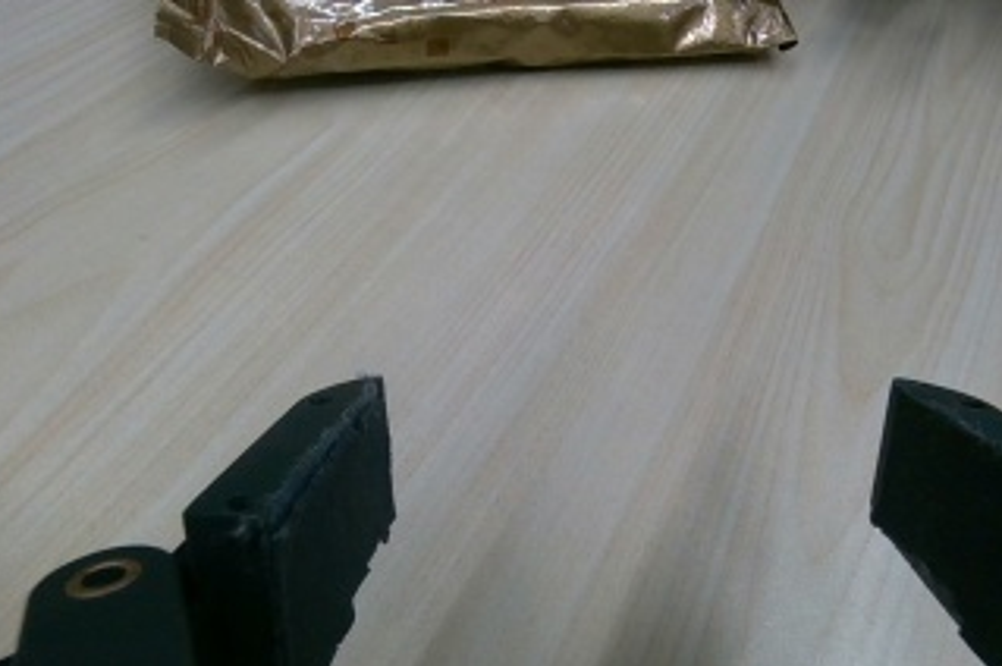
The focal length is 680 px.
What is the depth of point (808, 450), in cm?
15.3
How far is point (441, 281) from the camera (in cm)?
16.9
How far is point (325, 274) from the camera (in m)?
0.167
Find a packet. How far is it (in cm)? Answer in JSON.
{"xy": [475, 32], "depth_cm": 20.3}
